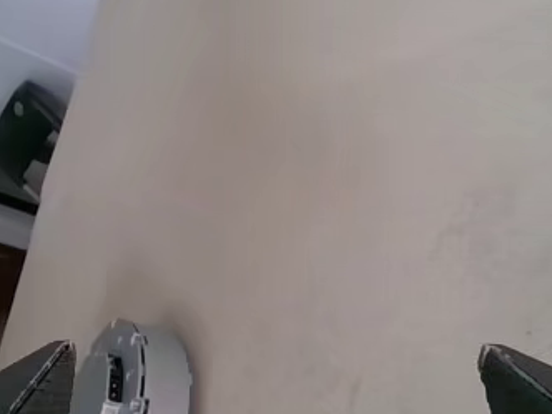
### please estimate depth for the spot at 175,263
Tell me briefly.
The spot at 175,263 has a depth from the camera of 34.7 cm.

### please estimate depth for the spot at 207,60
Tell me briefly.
The spot at 207,60 has a depth from the camera of 39.6 cm.

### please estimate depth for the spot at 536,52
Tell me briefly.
The spot at 536,52 has a depth from the camera of 20.0 cm.

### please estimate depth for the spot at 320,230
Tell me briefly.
The spot at 320,230 has a depth from the camera of 25.8 cm.

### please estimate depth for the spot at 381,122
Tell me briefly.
The spot at 381,122 has a depth from the camera of 24.7 cm.

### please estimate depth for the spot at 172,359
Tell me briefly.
The spot at 172,359 has a depth from the camera of 30.3 cm.

